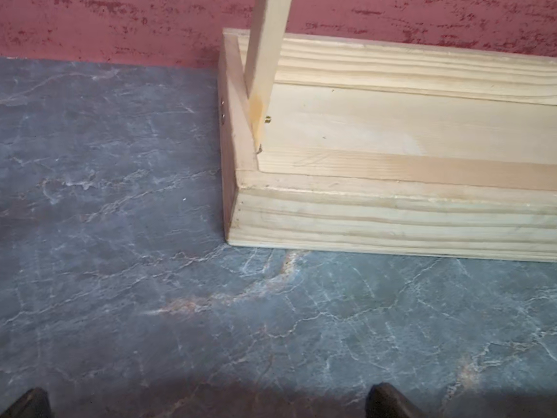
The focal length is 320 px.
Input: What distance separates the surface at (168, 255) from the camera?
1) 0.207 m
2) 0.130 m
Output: 1)
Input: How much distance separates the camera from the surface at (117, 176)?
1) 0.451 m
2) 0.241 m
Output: 2)
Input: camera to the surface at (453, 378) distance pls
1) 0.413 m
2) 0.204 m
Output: 2)
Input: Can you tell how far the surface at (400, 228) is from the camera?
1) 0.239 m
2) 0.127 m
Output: 1)
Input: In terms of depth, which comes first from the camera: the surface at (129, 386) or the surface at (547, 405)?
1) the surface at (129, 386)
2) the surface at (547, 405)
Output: 1)
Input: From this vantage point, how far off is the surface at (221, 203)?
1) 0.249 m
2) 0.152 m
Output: 1)
